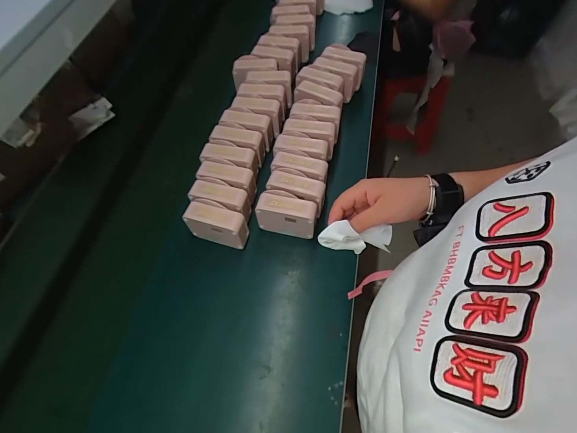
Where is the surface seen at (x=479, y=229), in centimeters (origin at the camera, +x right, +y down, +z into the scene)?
(16.1, 1.1, 25.8)

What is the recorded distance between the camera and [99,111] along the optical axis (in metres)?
0.90

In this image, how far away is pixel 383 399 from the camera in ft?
1.08

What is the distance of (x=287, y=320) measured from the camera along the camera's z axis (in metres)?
0.61

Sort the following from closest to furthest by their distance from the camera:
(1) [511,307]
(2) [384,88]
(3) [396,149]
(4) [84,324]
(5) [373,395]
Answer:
(1) [511,307] < (5) [373,395] < (4) [84,324] < (2) [384,88] < (3) [396,149]

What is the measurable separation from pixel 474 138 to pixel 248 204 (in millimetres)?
1495

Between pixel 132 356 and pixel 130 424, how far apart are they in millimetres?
122

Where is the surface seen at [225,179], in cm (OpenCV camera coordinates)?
(-13.8, -8.1, 67.0)

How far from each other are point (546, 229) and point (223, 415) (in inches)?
25.50

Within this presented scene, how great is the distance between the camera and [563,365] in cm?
15.5

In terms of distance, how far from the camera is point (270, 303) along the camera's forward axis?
0.69 metres

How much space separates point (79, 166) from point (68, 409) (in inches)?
25.20

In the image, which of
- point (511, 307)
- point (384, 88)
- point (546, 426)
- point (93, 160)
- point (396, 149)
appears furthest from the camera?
point (396, 149)

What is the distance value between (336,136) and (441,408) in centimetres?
67.1

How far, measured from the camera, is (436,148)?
1.64 m

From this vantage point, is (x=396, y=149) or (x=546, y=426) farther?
(x=396, y=149)

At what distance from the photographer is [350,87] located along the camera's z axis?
81.6 cm

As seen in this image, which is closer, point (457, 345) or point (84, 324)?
point (457, 345)

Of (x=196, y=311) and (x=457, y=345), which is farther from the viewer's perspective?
(x=196, y=311)

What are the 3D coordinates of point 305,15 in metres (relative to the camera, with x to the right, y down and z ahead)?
(0.052, -0.622, 0.946)

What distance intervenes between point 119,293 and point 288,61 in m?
0.73

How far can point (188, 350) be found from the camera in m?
0.67

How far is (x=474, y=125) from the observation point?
1630 millimetres
